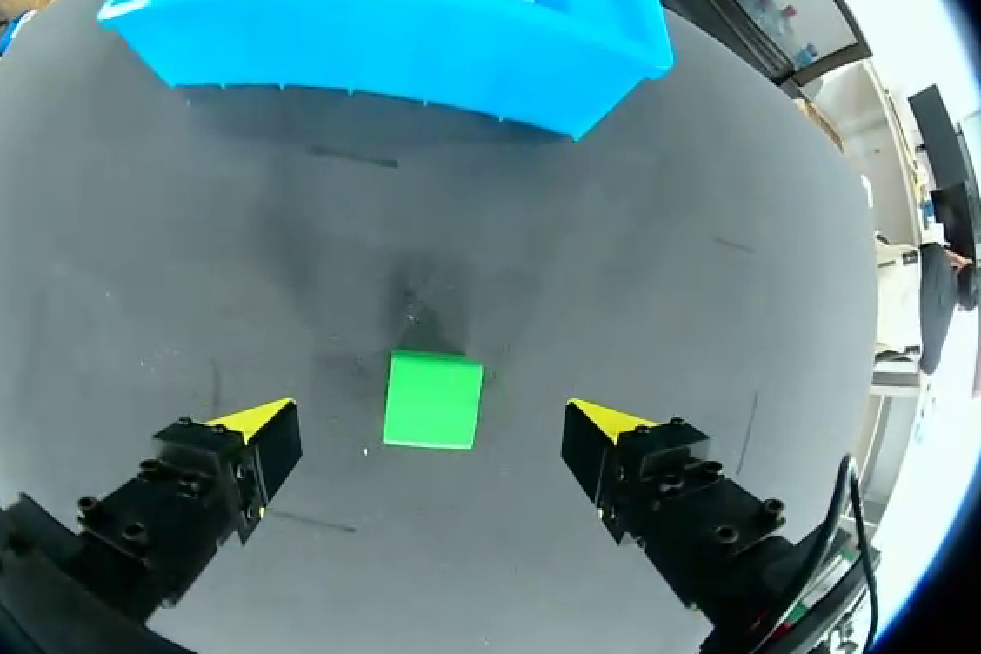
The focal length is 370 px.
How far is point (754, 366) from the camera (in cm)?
15.6
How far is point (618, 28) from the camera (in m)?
0.10
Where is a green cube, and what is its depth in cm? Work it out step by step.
Location: (435, 399)
Edges: (387, 397), (479, 405)
Apparent size = √((479 − 387)² + (405 − 397)²) = 92 px
Real size ≈ 2.8 cm
Distance from the camera = focal length × real size / apparent size = 370 × 2.8 / 92 = 11.3 cm
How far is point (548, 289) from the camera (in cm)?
14.5
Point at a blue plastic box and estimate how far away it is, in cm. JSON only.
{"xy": [399, 53], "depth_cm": 11.6}
